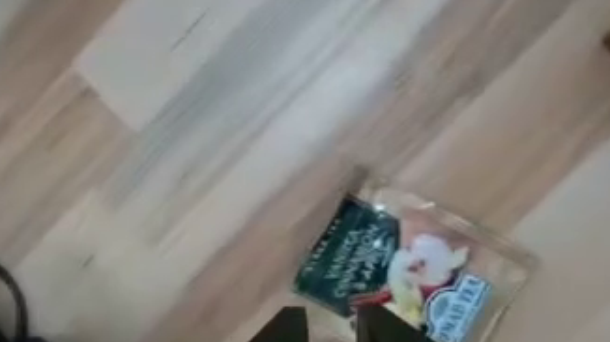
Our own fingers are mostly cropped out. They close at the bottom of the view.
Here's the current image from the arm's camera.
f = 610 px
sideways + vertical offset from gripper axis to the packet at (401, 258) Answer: It's 3.6cm to the right and 3.3cm down.
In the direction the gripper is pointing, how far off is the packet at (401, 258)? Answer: 11.5cm more.
